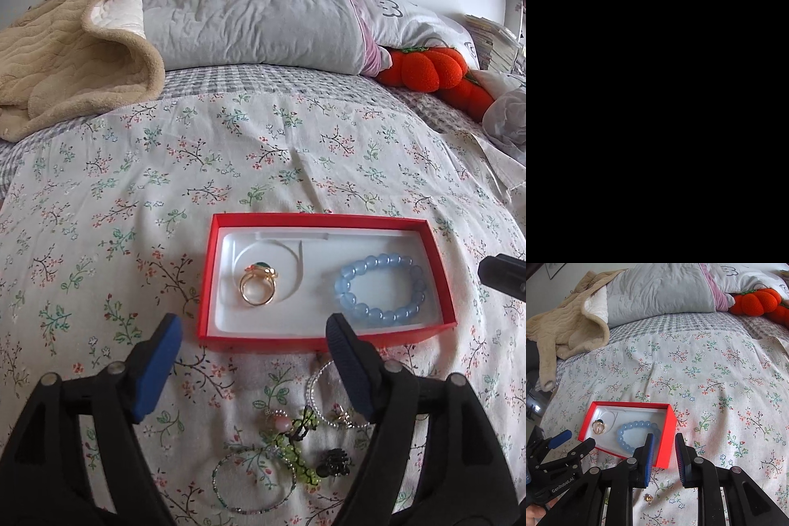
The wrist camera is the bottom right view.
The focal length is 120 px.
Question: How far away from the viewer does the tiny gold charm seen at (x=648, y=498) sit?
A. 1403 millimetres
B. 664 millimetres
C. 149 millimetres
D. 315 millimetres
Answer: C

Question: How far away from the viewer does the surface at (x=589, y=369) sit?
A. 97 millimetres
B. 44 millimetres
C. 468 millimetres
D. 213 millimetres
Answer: C

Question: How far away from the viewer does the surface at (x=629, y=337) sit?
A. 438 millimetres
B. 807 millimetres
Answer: A

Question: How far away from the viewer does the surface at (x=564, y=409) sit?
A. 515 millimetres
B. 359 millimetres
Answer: B

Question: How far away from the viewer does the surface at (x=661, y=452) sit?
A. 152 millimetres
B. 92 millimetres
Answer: A

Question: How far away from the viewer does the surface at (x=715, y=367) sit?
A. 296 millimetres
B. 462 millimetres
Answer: A

